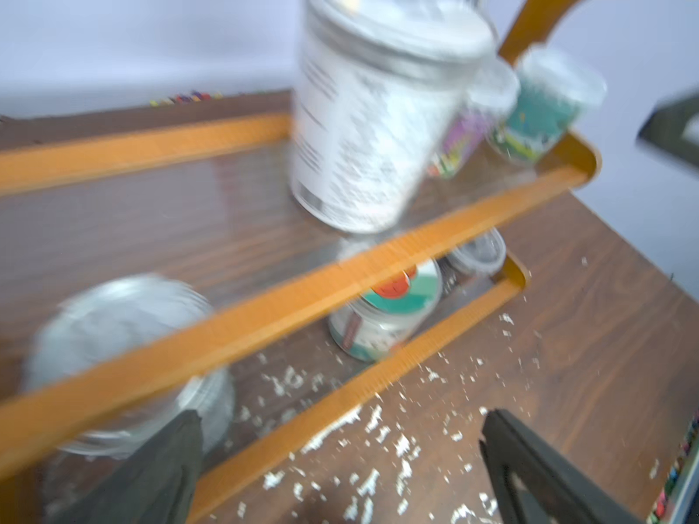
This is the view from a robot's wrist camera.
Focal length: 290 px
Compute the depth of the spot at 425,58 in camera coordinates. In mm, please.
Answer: Close to 107 millimeters.
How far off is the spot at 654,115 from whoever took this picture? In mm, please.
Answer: About 126 millimeters.
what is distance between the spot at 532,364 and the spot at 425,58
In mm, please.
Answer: Around 347 millimeters, point to point.
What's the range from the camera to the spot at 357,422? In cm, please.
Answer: Somewhere near 26.6 centimeters.
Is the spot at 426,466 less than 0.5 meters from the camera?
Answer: Yes
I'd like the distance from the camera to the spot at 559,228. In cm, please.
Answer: It's roughly 49.4 centimeters from the lens.
